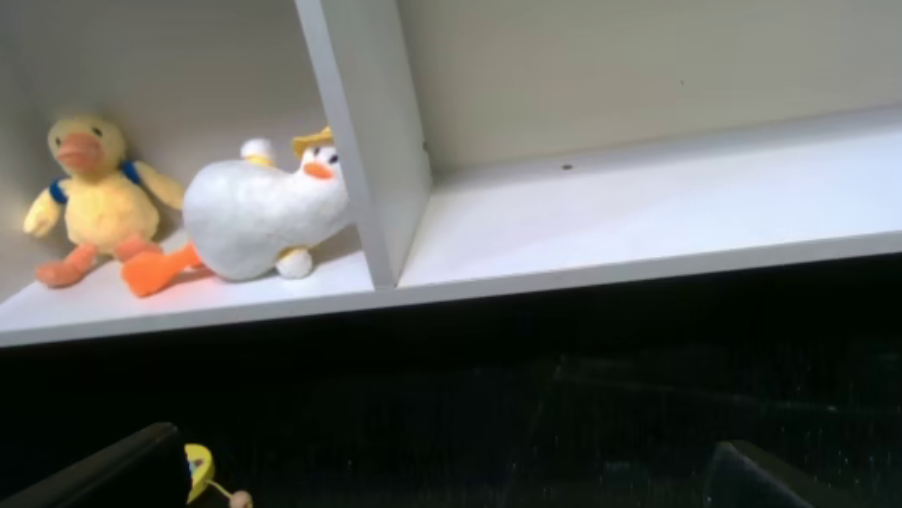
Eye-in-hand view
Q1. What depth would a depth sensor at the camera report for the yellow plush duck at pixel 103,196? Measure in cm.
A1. 42.4 cm

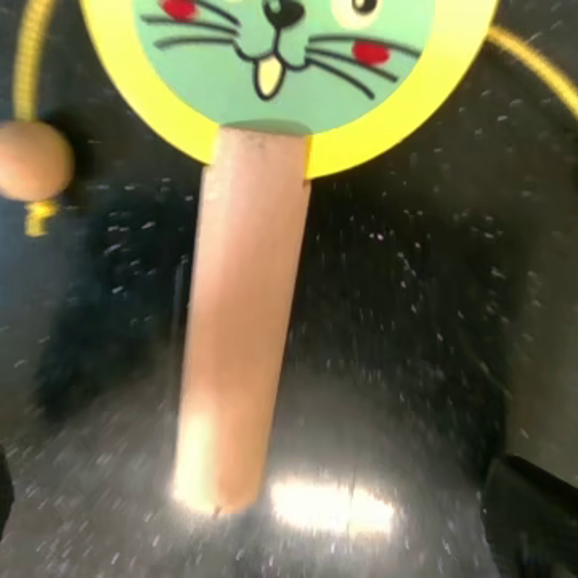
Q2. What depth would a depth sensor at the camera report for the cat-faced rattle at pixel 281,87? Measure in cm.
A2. 6.9 cm

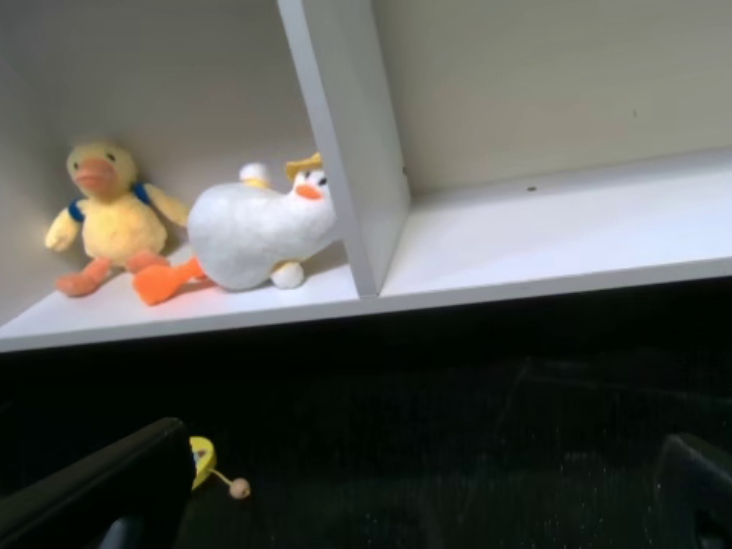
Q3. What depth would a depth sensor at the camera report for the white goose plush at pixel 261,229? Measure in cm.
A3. 33.7 cm

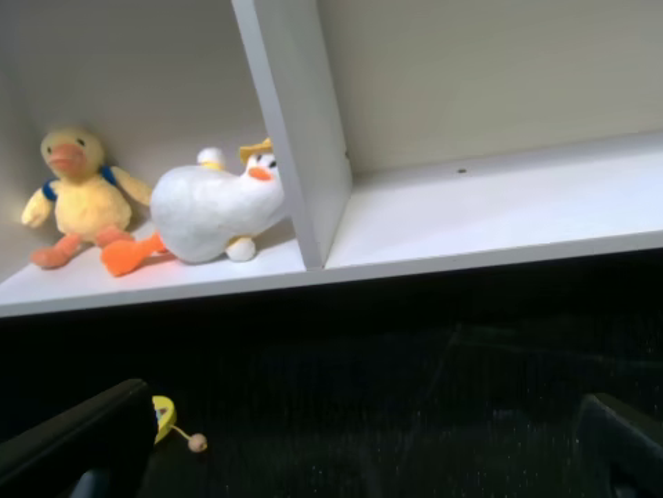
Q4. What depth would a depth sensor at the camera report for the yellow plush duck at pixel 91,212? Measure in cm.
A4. 42.3 cm

